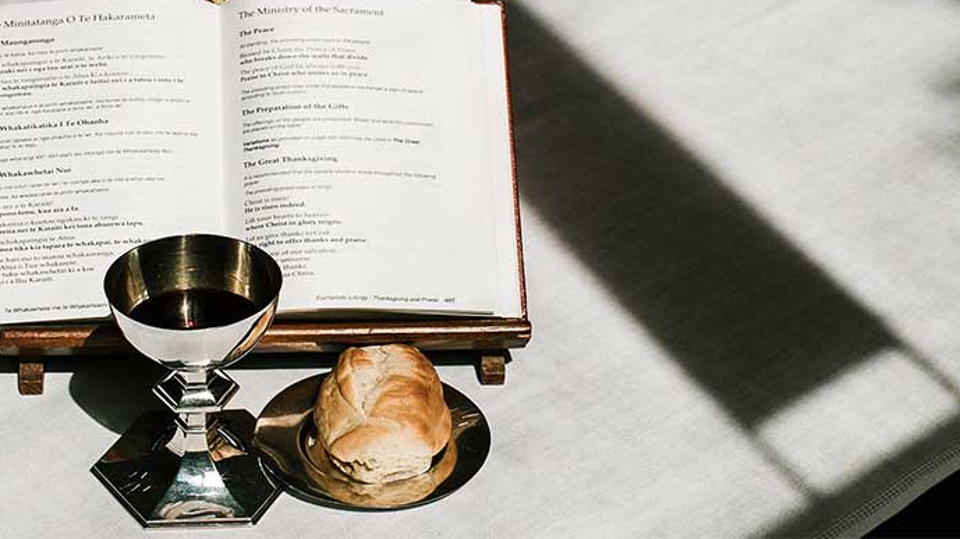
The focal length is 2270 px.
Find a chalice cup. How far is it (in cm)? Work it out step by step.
Location: (194, 350)
Endpoints: (188, 524), (194, 236)
Size in the image = √((194 − 188)² + (524 − 236)²) = 288 px
Real size ≈ 14.9 cm
Distance from the camera = focal length × real size / size in the image = 2270 × 14.9 / 288 = 117.4 cm
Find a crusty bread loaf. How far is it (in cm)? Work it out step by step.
Location: (382, 414)
Endpoints: (381, 482), (383, 346)
Size in the image = √((383 − 381)² + (482 − 346)²) = 136 px
Real size ≈ 7.0 cm
Distance from the camera = focal length × real size / size in the image = 2270 × 7.0 / 136 = 116.8 cm
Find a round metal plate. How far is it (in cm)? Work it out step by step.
Location: (343, 492)
Endpoints: (254, 446), (482, 461)
Size in the image = √((482 − 254)² + (461 − 446)²) = 228 px
Real size ≈ 12.0 cm
Distance from the camera = focal length × real size / size in the image = 2270 × 12.0 / 228 = 119.5 cm
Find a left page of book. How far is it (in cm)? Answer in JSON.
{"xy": [60, 151], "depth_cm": 126.9}
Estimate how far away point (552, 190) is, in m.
1.413
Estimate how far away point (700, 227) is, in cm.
138.9
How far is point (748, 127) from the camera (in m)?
1.482
